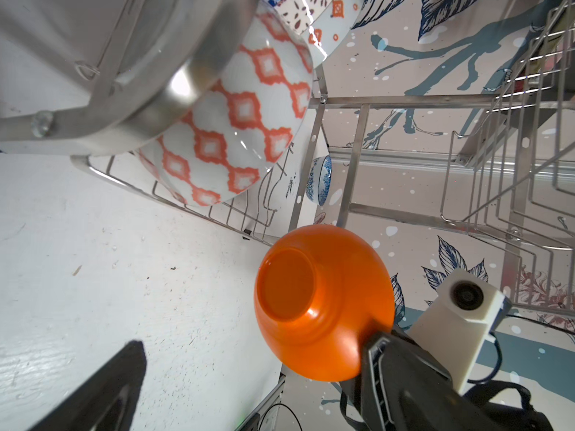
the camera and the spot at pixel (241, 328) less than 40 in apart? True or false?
True.
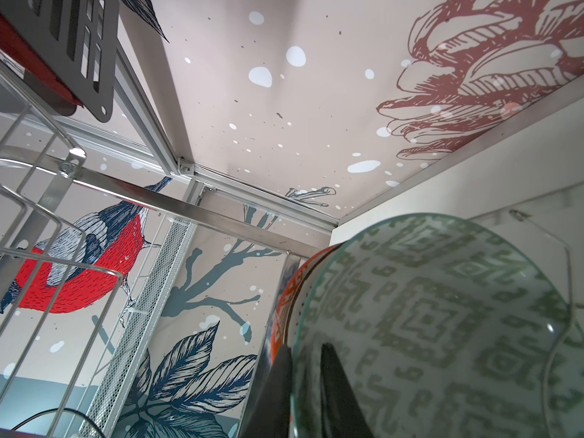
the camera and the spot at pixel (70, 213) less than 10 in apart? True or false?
False.
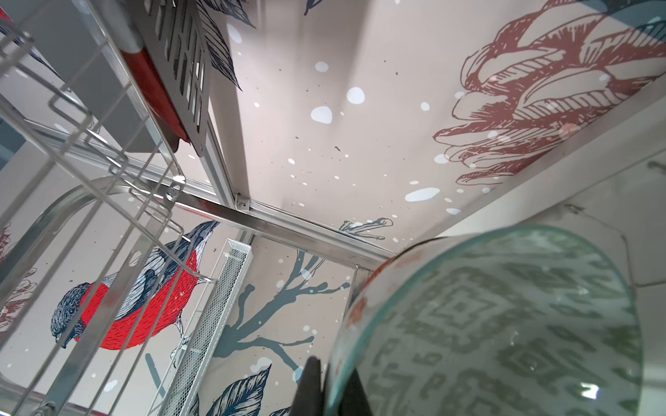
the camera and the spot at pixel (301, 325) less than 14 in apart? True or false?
False.
